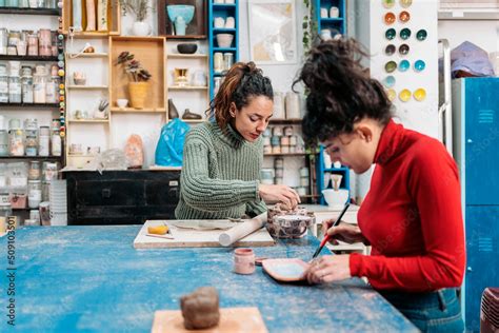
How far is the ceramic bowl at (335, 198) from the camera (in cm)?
468.8
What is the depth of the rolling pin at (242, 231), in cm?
222.0
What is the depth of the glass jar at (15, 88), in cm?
482.4
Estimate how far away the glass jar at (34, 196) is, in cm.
489.1
